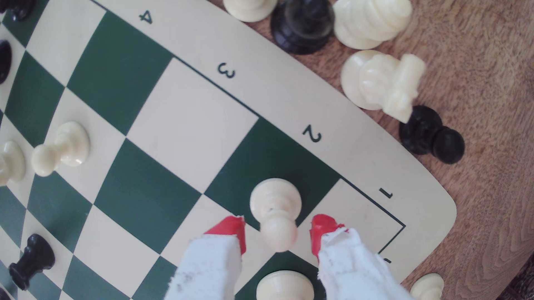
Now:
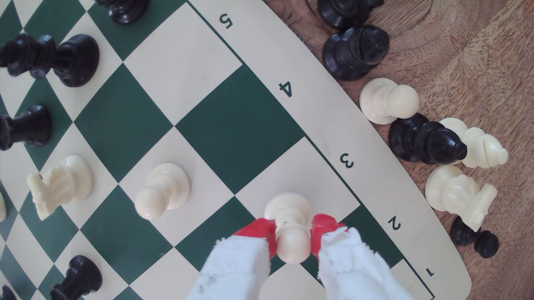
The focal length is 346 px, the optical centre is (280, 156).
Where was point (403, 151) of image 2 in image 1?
[292, 40]
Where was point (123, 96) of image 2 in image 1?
[31, 76]
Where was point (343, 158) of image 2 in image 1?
[223, 69]
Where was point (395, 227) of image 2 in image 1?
[314, 139]
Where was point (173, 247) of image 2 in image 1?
[93, 204]
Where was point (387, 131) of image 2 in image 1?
[268, 26]
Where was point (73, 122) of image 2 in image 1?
[4, 113]
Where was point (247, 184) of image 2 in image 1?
[134, 122]
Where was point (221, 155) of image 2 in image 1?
[106, 100]
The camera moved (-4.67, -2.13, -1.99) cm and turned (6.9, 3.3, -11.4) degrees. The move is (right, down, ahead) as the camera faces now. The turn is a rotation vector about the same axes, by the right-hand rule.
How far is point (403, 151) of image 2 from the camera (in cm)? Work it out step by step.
Same point in image 1: (292, 40)
Lens distortion: too large to triangulate
Estimated depth ~ 13.3 cm
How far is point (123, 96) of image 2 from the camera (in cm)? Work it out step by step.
Same point in image 1: (31, 76)
Lens distortion: too large to triangulate
Estimated depth ~ 13.0 cm
